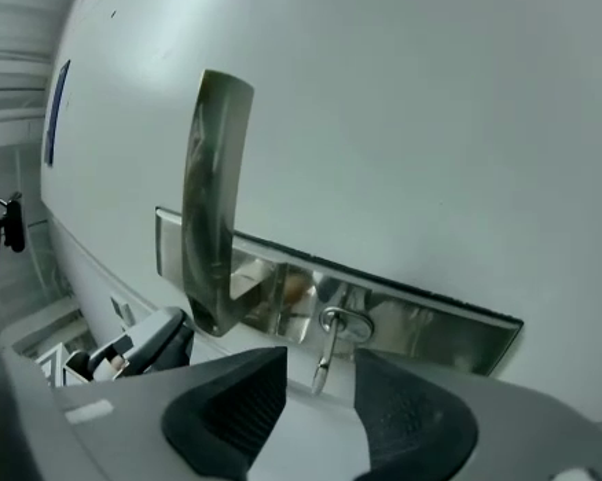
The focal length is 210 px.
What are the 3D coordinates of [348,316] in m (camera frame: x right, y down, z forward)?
(0.031, 0.051, 0.131)

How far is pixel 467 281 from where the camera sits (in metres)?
0.098

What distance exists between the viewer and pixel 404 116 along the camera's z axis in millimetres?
95

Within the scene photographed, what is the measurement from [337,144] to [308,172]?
2.3cm

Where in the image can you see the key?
(326, 351)

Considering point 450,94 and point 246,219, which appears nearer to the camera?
point 450,94

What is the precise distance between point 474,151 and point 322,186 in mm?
88

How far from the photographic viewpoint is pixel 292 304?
142mm

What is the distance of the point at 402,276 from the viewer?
0.114 metres

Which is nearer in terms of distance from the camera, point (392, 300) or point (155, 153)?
point (392, 300)

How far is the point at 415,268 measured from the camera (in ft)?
0.360

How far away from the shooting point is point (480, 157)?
0.275 ft

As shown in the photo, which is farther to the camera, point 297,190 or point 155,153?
point 155,153

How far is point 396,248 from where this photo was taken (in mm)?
112

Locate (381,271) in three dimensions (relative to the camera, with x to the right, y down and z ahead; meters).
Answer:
(0.049, 0.019, 0.119)

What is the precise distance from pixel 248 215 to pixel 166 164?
0.336 ft

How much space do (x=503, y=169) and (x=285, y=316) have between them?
169 mm

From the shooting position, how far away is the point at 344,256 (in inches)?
4.90
